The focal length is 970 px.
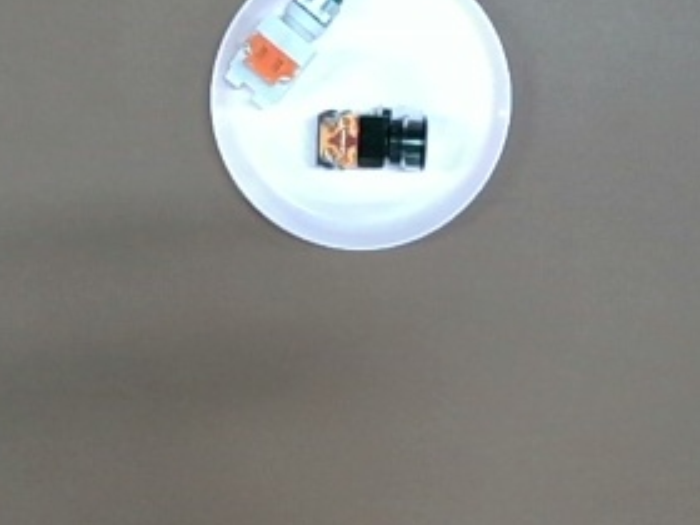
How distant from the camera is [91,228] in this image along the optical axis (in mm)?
626

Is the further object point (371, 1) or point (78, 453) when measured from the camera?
point (78, 453)

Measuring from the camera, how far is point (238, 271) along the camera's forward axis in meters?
0.63

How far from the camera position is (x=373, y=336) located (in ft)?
2.08

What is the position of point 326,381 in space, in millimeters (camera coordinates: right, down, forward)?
(-16, 78, 641)

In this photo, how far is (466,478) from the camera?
0.65 meters

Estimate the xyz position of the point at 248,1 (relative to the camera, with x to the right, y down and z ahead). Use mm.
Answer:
(-61, -158, 580)

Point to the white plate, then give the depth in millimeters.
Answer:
(453, 171), 607 millimeters

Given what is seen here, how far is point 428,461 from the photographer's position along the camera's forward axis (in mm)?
649

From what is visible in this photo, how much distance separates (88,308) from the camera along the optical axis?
2.085 feet

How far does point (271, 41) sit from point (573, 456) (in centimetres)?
33.3

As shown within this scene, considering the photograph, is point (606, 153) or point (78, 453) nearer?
point (606, 153)

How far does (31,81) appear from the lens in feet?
2.00

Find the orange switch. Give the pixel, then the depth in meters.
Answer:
[366,143], 0.588 meters

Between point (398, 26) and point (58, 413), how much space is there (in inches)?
13.34

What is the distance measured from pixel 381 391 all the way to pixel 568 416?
0.407 ft

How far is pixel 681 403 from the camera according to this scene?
25.10 inches
